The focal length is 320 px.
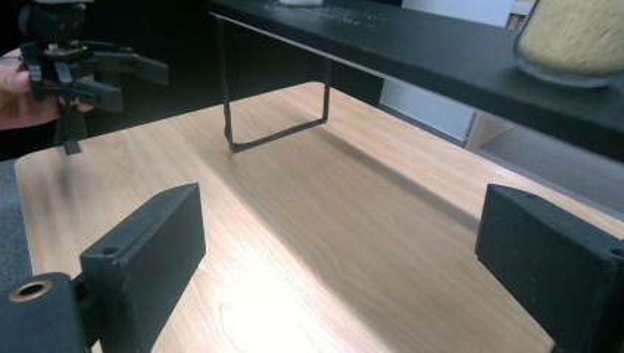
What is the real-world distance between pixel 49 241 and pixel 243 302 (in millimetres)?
270

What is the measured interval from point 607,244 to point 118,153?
0.677 metres

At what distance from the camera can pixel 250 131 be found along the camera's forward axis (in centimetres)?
69.2

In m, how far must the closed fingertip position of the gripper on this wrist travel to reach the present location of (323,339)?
0.278

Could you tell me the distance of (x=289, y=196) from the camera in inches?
20.55

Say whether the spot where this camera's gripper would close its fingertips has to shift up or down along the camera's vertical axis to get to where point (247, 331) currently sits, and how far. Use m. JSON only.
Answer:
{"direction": "down", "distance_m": 0.158}

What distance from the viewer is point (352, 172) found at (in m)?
0.587

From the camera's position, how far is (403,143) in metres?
0.691

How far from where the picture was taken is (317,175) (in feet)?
1.881

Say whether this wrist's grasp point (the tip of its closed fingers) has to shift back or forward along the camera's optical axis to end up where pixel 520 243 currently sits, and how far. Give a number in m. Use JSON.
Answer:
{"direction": "back", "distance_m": 0.032}

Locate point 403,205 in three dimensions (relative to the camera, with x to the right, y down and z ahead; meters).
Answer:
(0.151, 0.047, 0.522)

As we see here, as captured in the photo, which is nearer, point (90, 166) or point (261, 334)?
point (261, 334)

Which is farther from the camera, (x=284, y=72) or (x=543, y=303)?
(x=284, y=72)

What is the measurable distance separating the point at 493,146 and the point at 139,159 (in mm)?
2035

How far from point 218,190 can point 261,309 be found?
9.00 inches

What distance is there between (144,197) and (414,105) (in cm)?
173.3

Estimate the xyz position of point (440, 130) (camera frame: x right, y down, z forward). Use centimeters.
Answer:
(74.8, -26.7, 184.9)

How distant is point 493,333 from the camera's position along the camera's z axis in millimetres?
350

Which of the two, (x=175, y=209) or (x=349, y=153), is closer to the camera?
(x=175, y=209)

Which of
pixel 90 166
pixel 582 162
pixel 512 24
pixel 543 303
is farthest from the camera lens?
pixel 582 162

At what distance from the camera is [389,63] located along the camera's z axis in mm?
265

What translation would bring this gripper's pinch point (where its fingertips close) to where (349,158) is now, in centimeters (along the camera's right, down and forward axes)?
(6.6, -4.2, 51.9)

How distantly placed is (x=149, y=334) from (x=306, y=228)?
401 mm

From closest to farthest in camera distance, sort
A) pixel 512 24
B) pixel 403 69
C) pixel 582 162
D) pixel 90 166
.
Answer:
pixel 403 69 < pixel 90 166 < pixel 512 24 < pixel 582 162

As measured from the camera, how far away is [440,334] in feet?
1.138

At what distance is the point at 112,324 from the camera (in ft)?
0.204

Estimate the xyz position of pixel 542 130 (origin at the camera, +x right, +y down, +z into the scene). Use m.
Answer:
(0.144, -0.029, 0.198)
